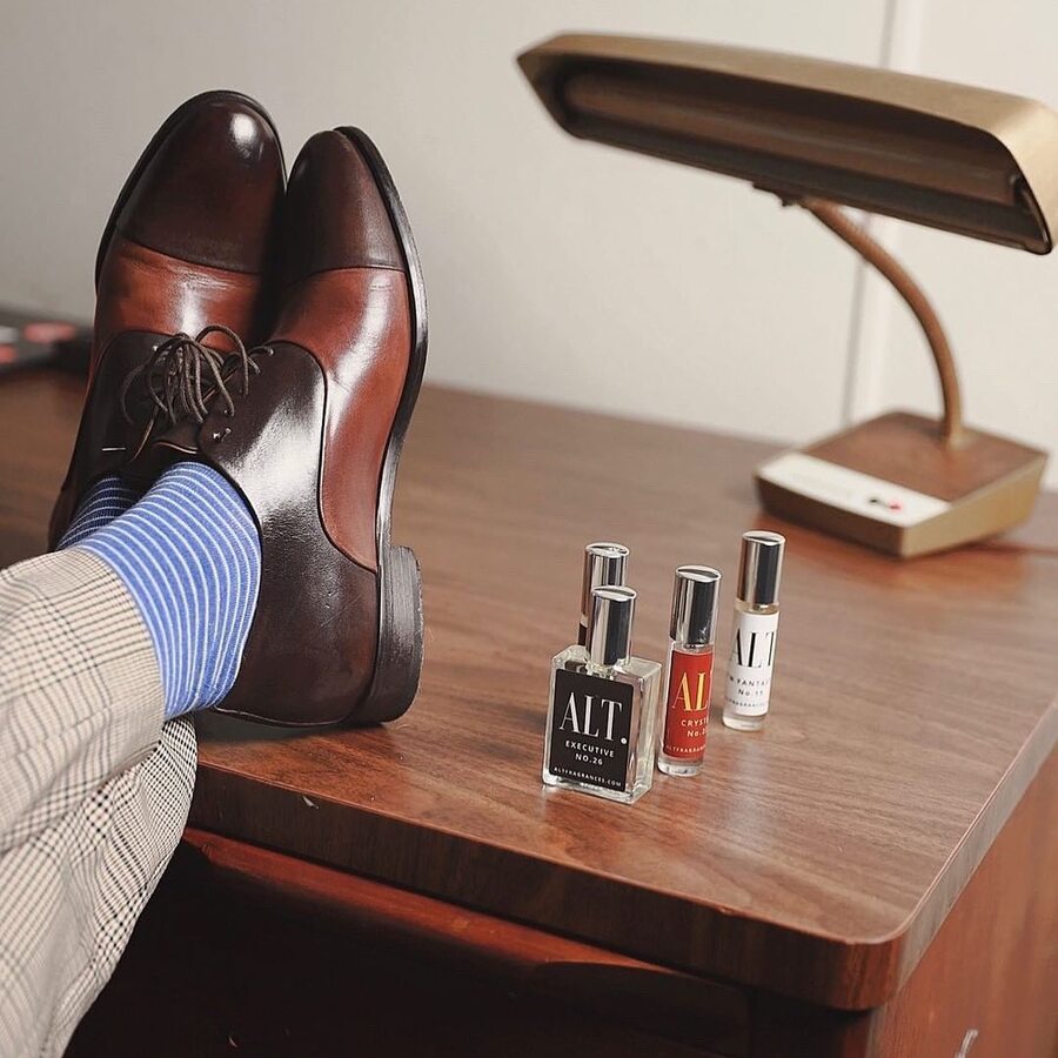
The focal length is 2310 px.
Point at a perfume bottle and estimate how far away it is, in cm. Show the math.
Location: (602, 705)
Opposite edges: (597, 795), (611, 586)
Apparent size = √((611 - 597)² + (795 - 586)²) = 209 px
Physical size ≈ 9.3 cm
Depth = focal length · physical size / apparent size = 2310 · 9.3 / 209 = 102.8 cm
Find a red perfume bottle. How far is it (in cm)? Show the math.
Location: (688, 669)
Opposite edges: (678, 772), (700, 566)
Apparent size = √((700 - 678)² + (772 - 566)²) = 207 px
Physical size ≈ 9.4 cm
Depth = focal length · physical size / apparent size = 2310 · 9.4 / 207 = 104.9 cm
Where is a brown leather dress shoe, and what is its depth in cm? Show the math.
Location: (326, 448)
Opposite edges: (312, 725), (345, 128)
Apparent size = √((345 - 312)² + (725 - 128)²) = 598 px
Physical size ≈ 28.1 cm
Depth = focal length · physical size / apparent size = 2310 · 28.1 / 598 = 108.5 cm
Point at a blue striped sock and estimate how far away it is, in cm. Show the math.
Location: (188, 578)
Opposite edges: (174, 466), (202, 708)
Apparent size = √((202 - 174)² + (708 - 466)²) = 244 px
Physical size ≈ 10.7 cm
Depth = focal length · physical size / apparent size = 2310 · 10.7 / 244 = 101.3 cm
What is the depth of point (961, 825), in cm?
104.0
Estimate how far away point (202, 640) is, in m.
1.009
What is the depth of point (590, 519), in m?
1.453
